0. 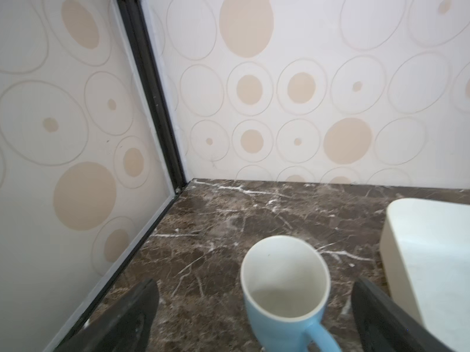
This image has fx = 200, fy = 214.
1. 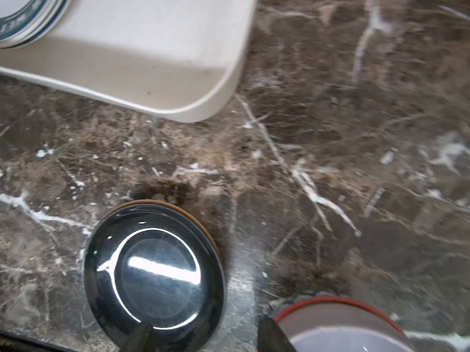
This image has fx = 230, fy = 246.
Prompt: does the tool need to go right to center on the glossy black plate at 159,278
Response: no

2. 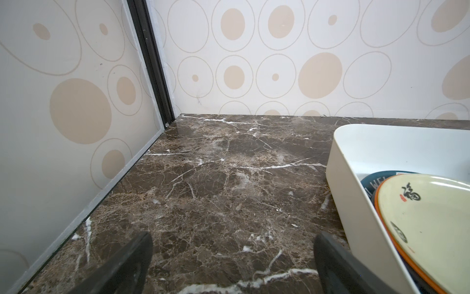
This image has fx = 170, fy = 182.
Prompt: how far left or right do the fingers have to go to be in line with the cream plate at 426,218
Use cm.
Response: 20.2 cm to the right, roughly.

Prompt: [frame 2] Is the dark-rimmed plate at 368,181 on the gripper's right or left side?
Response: It's right for the dark-rimmed plate at 368,181.

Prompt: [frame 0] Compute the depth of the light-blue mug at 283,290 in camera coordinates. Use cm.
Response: Around 24.8 cm.

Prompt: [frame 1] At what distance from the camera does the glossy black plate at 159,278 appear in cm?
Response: That's 23.9 cm.

